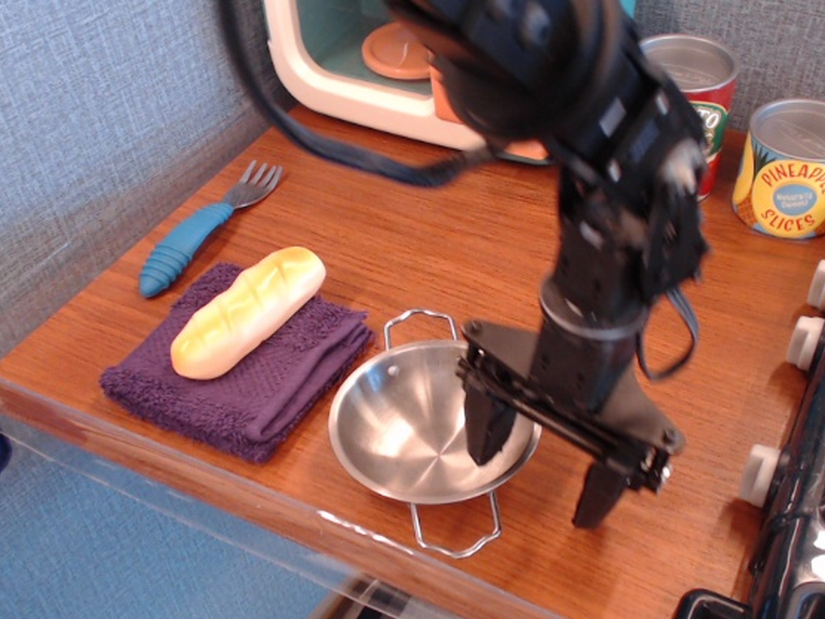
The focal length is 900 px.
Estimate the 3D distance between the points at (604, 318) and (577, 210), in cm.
3.9
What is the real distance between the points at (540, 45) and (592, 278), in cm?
12.7
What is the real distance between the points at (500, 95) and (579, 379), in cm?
15.1
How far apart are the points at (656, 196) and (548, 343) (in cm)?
8.7
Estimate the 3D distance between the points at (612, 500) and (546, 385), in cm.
5.6
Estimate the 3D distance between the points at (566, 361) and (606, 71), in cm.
15.1
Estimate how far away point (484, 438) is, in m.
0.396
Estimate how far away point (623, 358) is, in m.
0.360
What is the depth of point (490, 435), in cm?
39.8
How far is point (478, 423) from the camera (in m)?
0.392
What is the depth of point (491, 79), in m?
0.204
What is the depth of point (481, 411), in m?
0.386
